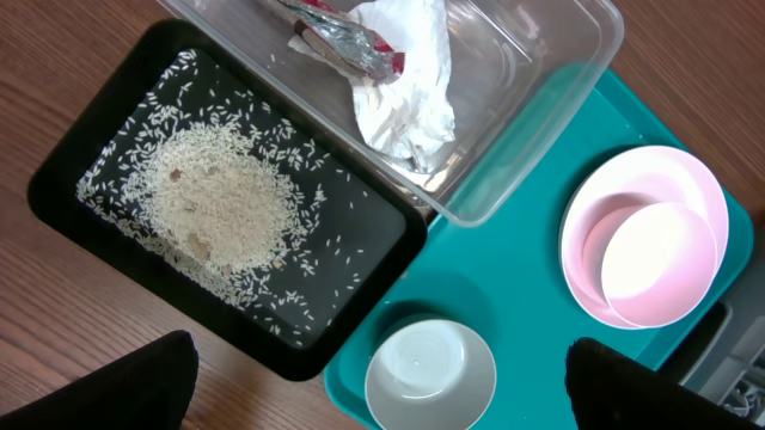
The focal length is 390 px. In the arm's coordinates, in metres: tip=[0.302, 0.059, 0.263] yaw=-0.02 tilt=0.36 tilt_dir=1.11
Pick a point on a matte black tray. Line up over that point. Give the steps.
Matte black tray: pixel (380, 220)
Where the gripper would land: (336, 215)
Gap right in the image ≈ 0.041 m
Gap up in the image ≈ -0.005 m
Image right, in the arm's axes = (cos(yaw), sin(yaw)) = (cos(-0.02), sin(-0.02)) = (1.000, -0.020)
Image up, in the arm's axes = (-sin(yaw), cos(yaw)) = (0.020, 1.000)
Move = gap right * image right + gap up * image up = 0.041 * (1.000, -0.020) + (-0.005) * (0.020, 1.000) = (0.041, -0.006) m
Target = tip + move = (0.302, 0.059) + (0.041, -0.006) = (0.343, 0.053) m
Length of the move = sqrt(0.041^2 + (-0.006)^2) = 0.041 m
Lined up to begin with (within 0.02 m)? 0.041 >= 0.02, so no
